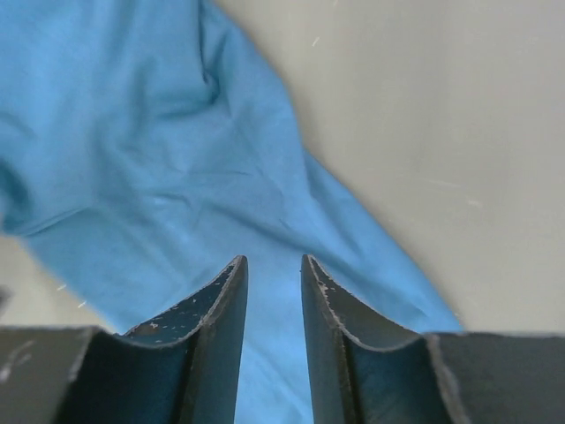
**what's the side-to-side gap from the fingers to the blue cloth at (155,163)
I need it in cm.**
8.9 centimetres to the left.

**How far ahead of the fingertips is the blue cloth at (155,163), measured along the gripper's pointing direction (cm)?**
11.1 centimetres.

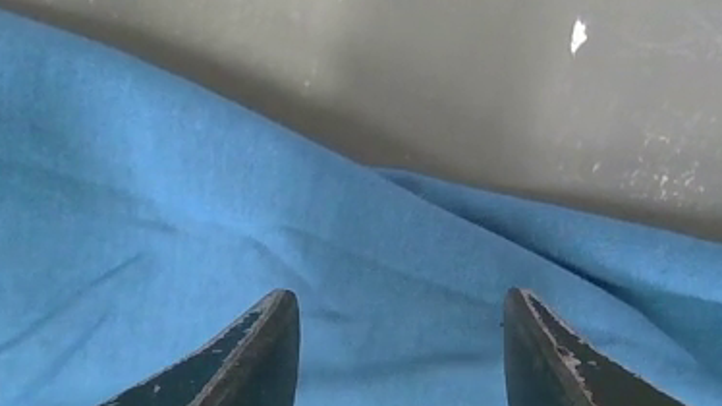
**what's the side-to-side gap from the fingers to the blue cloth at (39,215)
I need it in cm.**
8.1 centimetres to the left.

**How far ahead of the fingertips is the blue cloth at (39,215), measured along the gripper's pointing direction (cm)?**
2.5 centimetres.

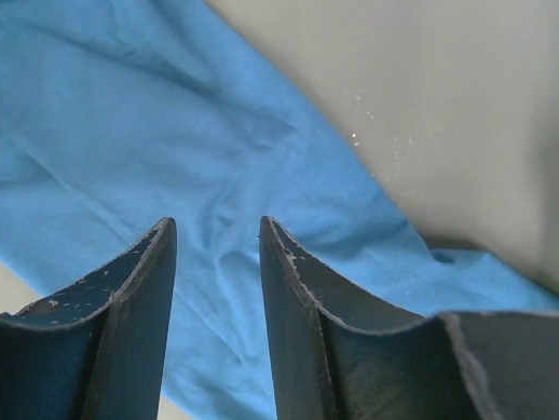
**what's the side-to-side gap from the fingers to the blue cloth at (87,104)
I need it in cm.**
7.9 centimetres to the left.

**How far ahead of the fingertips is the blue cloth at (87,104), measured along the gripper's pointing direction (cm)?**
10.9 centimetres.

